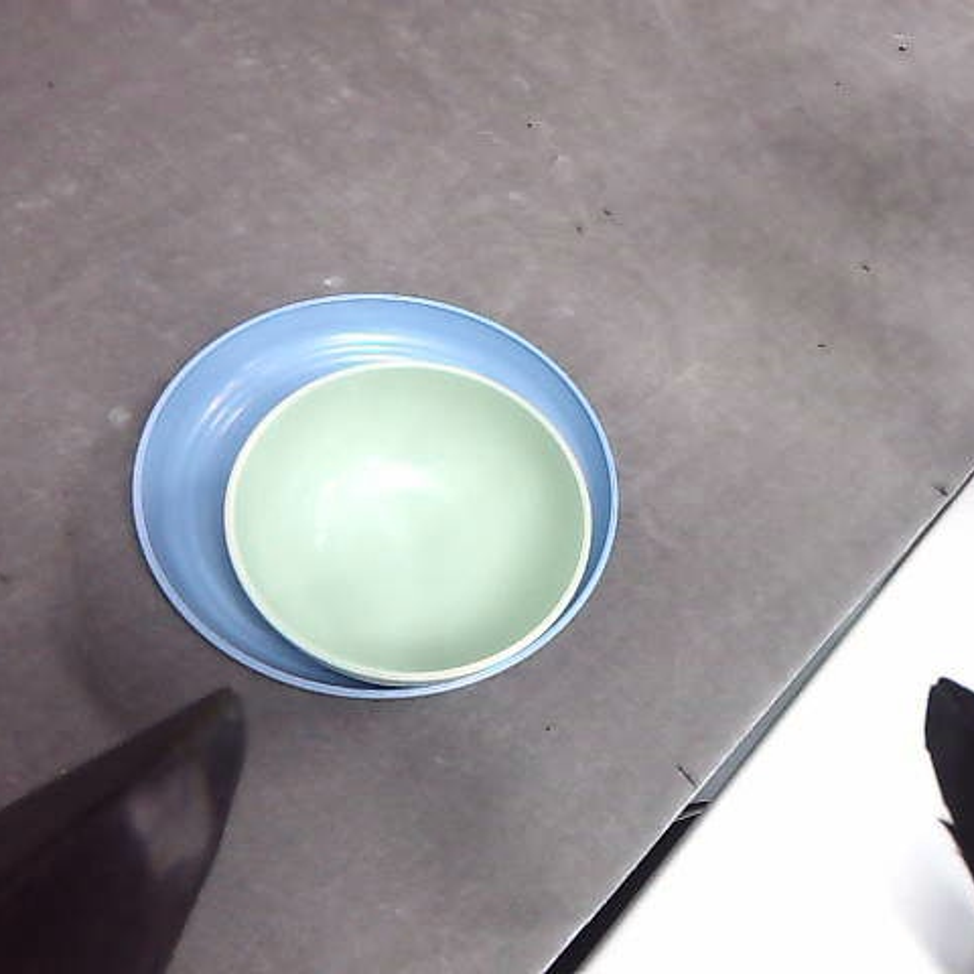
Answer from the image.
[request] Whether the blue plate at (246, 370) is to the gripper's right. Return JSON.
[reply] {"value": false}
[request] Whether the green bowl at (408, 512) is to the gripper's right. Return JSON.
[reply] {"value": false}
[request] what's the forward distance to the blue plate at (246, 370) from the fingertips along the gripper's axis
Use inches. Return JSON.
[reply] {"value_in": 12.1}
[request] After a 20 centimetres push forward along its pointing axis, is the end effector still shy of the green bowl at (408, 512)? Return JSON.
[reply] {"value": true}
